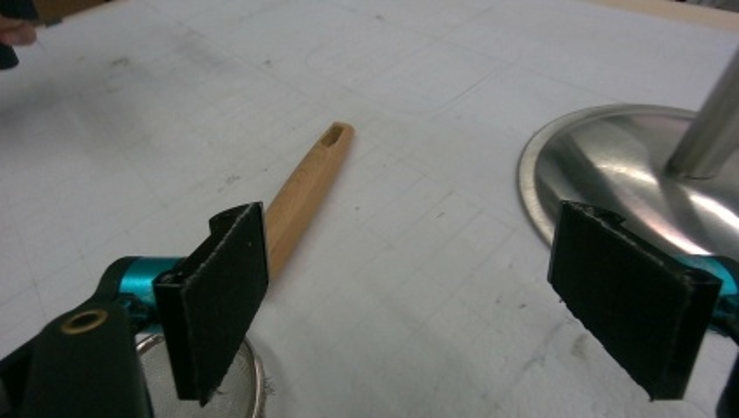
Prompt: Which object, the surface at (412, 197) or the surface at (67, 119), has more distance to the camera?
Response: the surface at (67, 119)

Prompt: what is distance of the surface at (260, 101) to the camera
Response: around 11.4 inches

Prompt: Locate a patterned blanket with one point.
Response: I can't tell, because I don't see any patterned blanket.

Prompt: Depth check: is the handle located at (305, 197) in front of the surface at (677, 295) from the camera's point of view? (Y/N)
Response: N

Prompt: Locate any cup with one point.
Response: I'd need a view that shows the cup, and this one doesn't.

